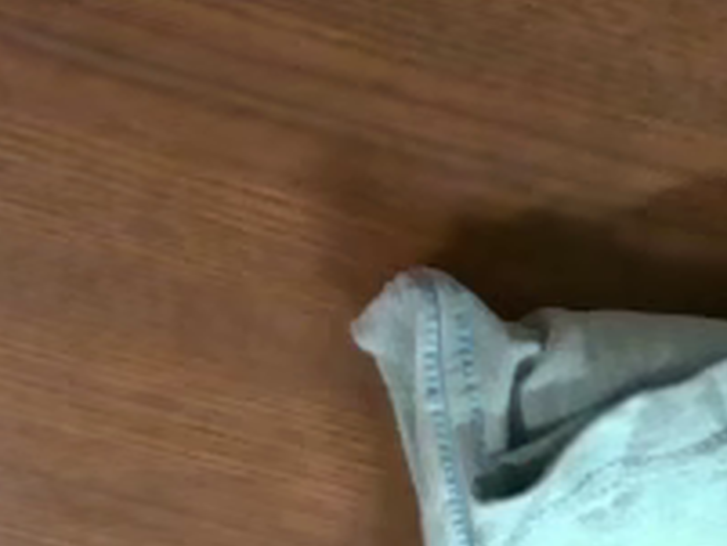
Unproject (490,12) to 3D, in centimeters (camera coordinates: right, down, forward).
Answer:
(2.7, -5.3, 25.3)

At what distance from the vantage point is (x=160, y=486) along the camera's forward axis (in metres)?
0.267

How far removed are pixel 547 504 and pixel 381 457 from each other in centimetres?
4.1

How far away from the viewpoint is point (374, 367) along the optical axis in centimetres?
26.4

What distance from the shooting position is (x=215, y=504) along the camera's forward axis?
26.9cm

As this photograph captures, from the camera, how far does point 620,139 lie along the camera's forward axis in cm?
25.8

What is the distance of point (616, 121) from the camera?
25.8 centimetres

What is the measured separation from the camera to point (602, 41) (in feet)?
0.835

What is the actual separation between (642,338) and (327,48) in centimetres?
9.0

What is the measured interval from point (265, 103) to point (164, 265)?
4.1 cm

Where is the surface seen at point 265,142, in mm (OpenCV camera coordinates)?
(-20, -27, 255)

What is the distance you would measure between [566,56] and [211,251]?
86 millimetres

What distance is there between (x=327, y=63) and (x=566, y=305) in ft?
0.243

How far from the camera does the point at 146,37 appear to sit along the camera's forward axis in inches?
9.87

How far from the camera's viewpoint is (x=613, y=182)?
0.260 meters

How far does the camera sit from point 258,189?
0.257m

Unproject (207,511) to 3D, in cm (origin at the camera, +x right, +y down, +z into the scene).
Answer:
(-3.6, 5.5, 26.9)
